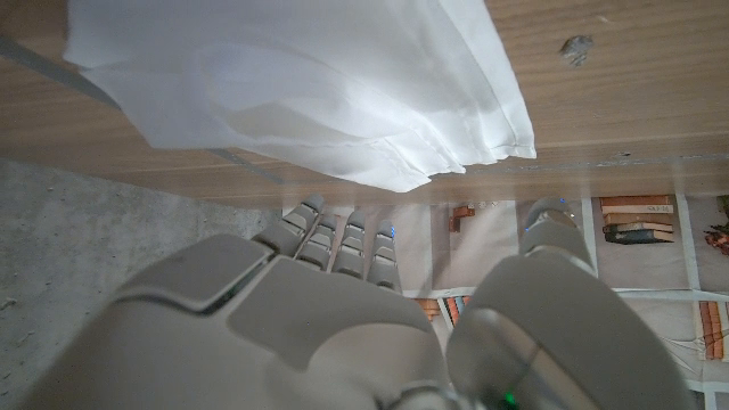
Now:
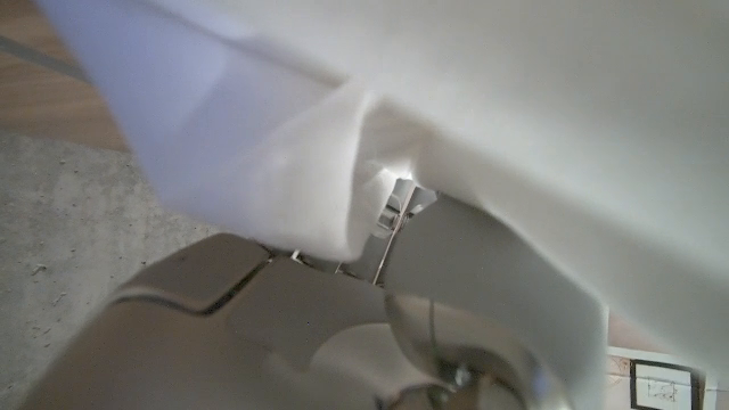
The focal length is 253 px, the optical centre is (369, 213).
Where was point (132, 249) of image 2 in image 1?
[113, 283]
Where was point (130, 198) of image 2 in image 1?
[116, 228]
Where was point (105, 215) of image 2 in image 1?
[88, 246]
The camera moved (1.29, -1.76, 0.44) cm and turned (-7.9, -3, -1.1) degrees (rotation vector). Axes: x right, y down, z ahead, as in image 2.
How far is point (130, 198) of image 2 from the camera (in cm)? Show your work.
Match in image 1: (116, 228)
Lens distortion: small
With the camera's turn undone = (116, 228) rotated by (7.9, 3, 1.1) degrees = (141, 189)
Shift in x = 141 - 130 = 11 px
Pixels from centre = 141 - 369 = -228 px
Depth = (focal length · move right - pixels from centre · move ahead) / shift = (253 · 1.29 - (-228) · 0.44) / 11 = (326.37 - (-100.32)) / 11 = 426.69 / 11 = 38.8 cm
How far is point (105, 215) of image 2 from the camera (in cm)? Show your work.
Match in image 1: (88, 246)
Lens distortion: small
With the camera's turn undone = (88, 246) rotated by (7.9, 3, 1.1) degrees = (117, 205)
Shift in x = 117 - 105 = 12 px
Pixels from centre = 117 - 369 = -252 px
Depth = (focal length · move right - pixels from centre · move ahead) / shift = (253 · 1.29 - (-252) · 0.44) / 12 = (326.37 - (-110.88)) / 12 = 437.25 / 12 = 36.4 cm
